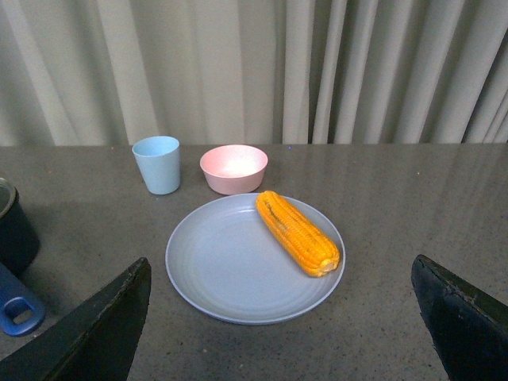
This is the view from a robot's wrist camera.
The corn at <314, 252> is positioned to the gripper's right.
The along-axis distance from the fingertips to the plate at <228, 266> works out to 23 centimetres.
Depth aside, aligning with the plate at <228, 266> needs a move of 4 centimetres left and 21 centimetres down.
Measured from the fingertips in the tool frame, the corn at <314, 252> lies 6 centimetres right, 18 centimetres down and 21 centimetres forward.
